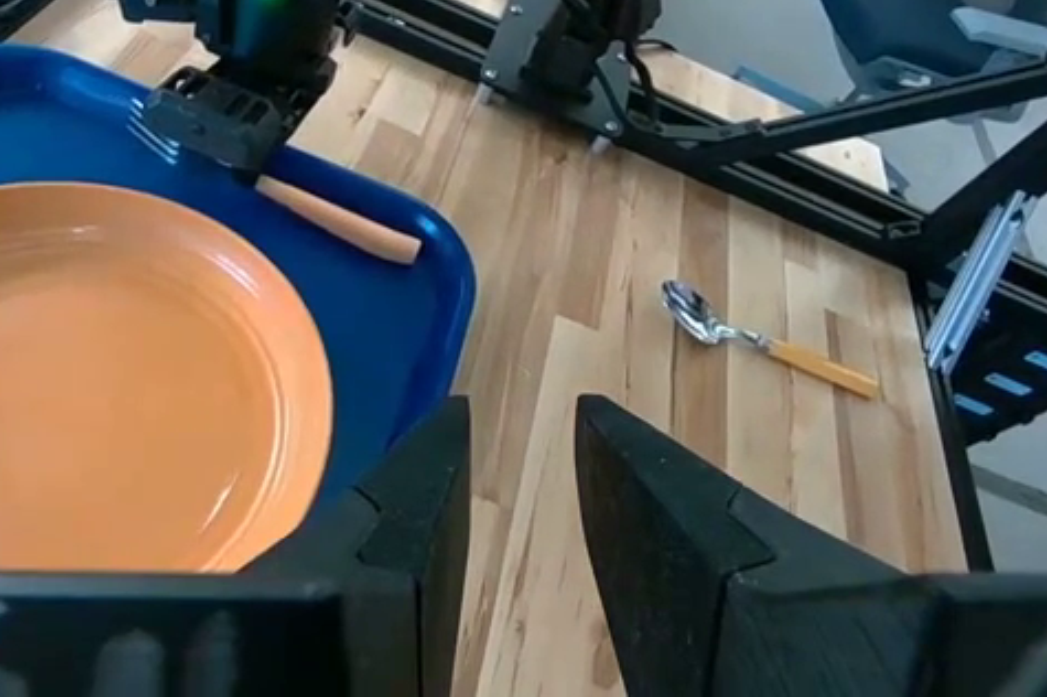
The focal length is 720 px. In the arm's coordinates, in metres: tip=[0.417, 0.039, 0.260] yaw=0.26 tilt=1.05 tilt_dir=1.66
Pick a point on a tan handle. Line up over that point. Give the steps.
Tan handle: pixel (340, 226)
Where the gripper would land: below the image
Gap right in the image ≈ -0.023 m
Gap up in the image ≈ 0.276 m
Image right, in the arm's axes = (cos(yaw), sin(yaw)) = (cos(0.26), sin(0.26)) = (0.966, 0.257)
Image up, in the arm's axes = (-sin(yaw), cos(yaw)) = (-0.257, 0.966)
Move = gap right × image right + gap up × image up = -0.023 × (0.966, 0.257) + 0.276 × (-0.257, 0.966) = (-0.093, 0.261) m
Goal = tip + move = (0.417, 0.039) + (-0.093, 0.261) = (0.324, 0.300) m
Length of the move = √((-0.093)² + 0.261²) = 0.277 m
Lined up to begin with (within 0.02 m)? 0.277 ≥ 0.02, so no
